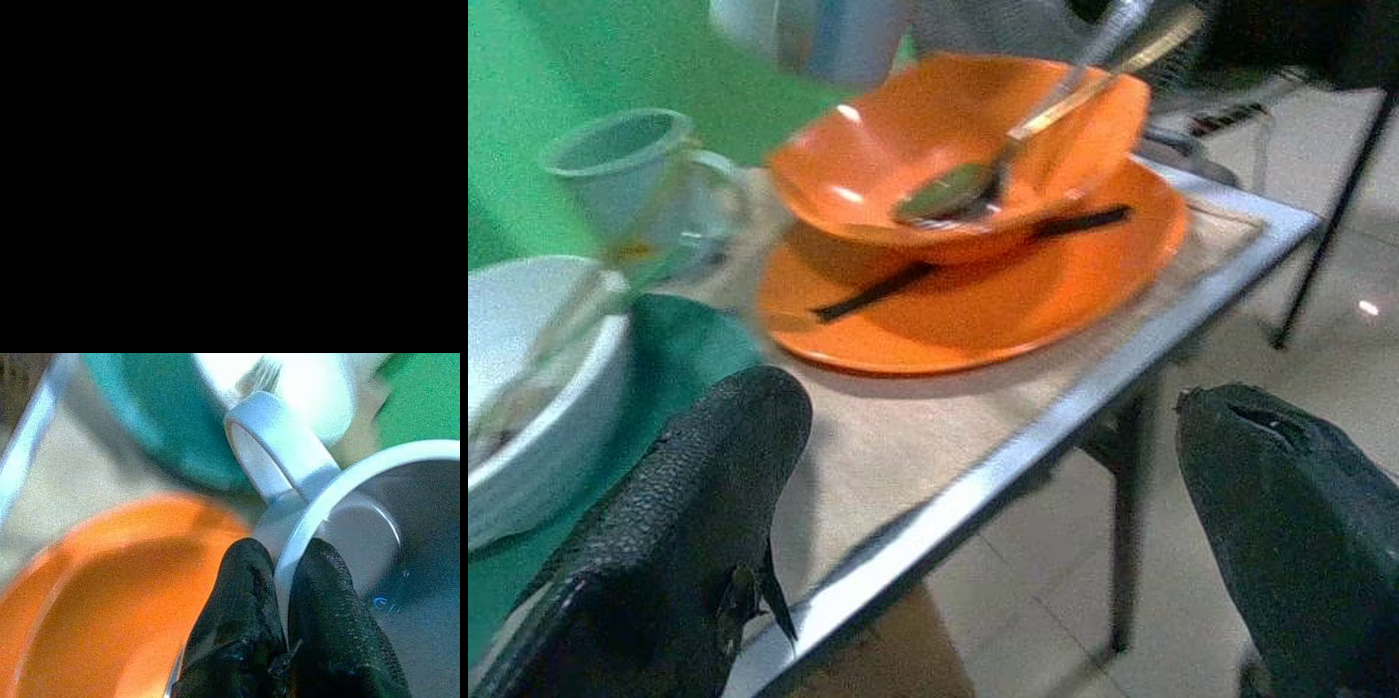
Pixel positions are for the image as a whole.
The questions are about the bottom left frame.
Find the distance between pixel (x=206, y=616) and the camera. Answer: Close to 6.8 cm.
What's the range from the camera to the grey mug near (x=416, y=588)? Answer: The depth is 13.9 cm.
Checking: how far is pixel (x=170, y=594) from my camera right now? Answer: 22.0 cm or so.
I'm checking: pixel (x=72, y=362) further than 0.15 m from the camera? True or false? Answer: true
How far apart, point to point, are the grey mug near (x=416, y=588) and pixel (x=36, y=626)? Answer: Close to 17.6 cm.
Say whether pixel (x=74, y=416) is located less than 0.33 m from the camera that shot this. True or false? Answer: true
